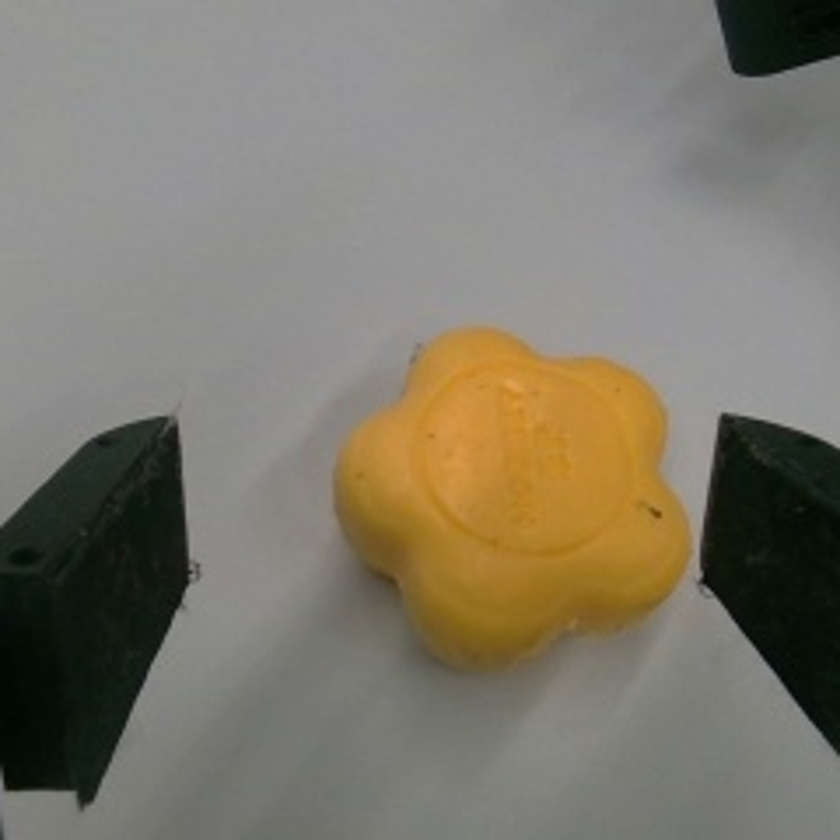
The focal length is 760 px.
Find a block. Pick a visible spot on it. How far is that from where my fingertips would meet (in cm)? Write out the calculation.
Where the fingertips would meet: pixel (429, 470), depth: about 11.4 cm
Block: pixel (516, 488), depth: about 13.2 cm
Ahead = object depth - fingertip depth = 13.2 - 11.4 = 1.8 cm
Right of the fingertips: about 1.7 cm
Down from the fingertips: about 0.4 cm
Straight-line distance = sqrt(ahead^2 + right^2 + down^2) = sqrt(1.8^2 + 1.7^2 + 0.4^2) = 2.5 cm
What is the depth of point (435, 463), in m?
0.13
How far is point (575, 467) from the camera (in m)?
0.13
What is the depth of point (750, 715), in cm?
14.7
